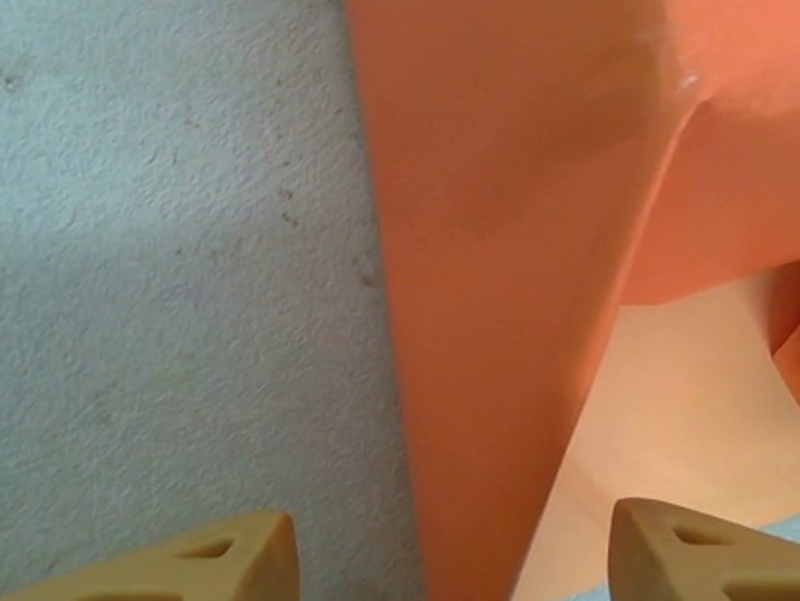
Robot, how far up or down in your own frame do you need to shift to line up with the orange paper at (710,72)? Reply in plain English.
59 millimeters up in the wrist view.
I'd like the distance from the camera to the orange paper at (710,72). Reply in plain English.
Somewhere near 63 millimeters.
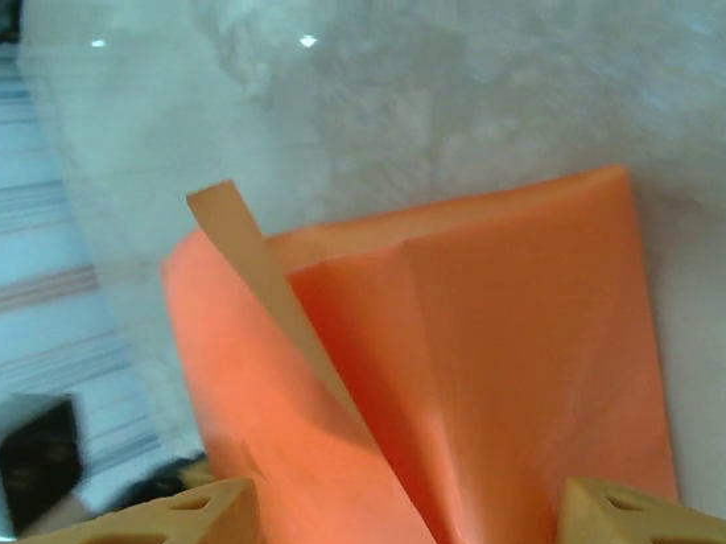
Robot, how far up or down in your own frame do you need to shift to line up with the orange paper at (486,373)? Reply in plain English.
25 millimeters up in the wrist view.
I'd like the distance from the camera to the orange paper at (486,373). Reply in plain English.
Somewhere near 87 millimeters.
